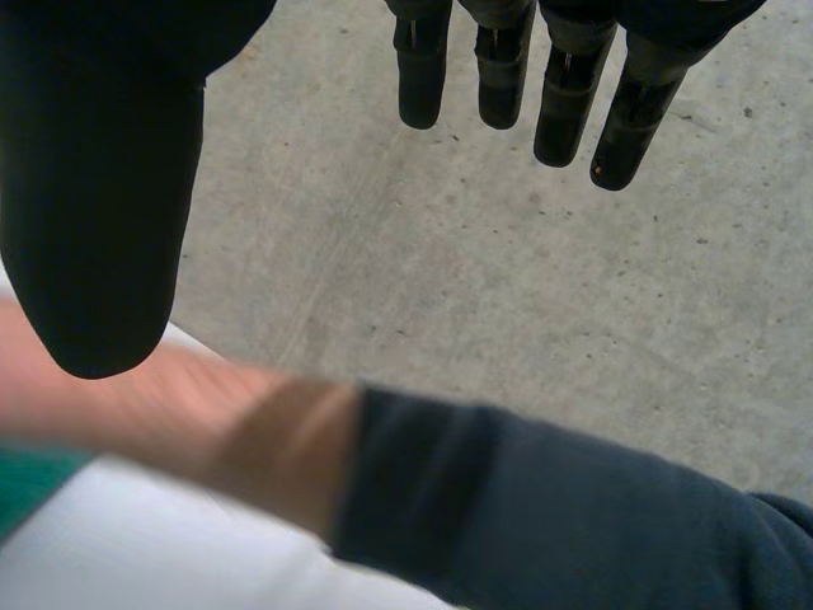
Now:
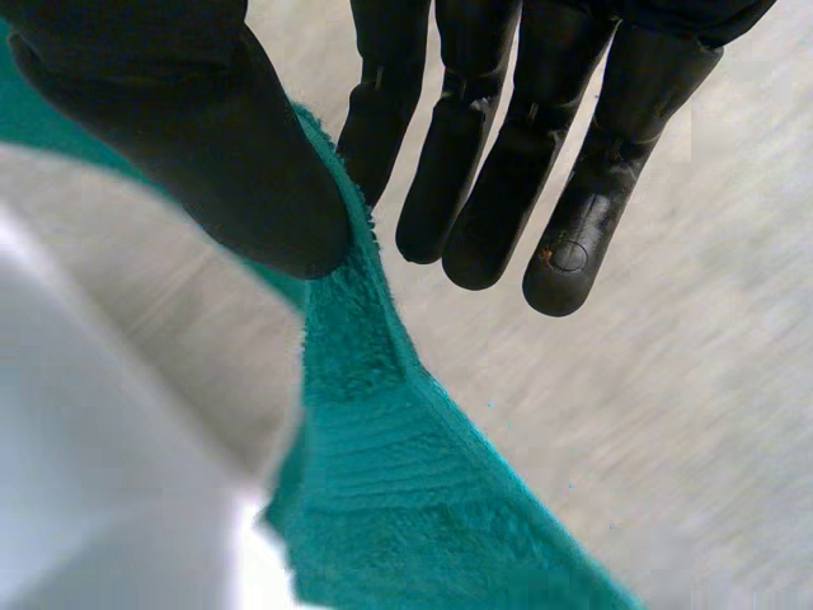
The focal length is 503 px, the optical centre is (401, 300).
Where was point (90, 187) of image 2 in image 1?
[208, 261]
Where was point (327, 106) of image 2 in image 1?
[385, 122]
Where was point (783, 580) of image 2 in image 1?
out of view
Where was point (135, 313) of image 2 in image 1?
[275, 357]
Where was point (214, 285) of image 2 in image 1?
[334, 313]
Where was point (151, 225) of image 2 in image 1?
[266, 277]
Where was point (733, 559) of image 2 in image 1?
out of view
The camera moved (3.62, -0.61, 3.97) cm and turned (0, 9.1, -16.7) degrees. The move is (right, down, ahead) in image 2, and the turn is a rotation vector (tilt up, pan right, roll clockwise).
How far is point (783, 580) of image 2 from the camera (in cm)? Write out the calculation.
Same point in image 1: out of view, so can't triangulate
Depth ≈ 56.5 cm
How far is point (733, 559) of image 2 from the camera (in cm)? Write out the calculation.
Same point in image 1: out of view, so can't triangulate
Depth ≈ 57.1 cm
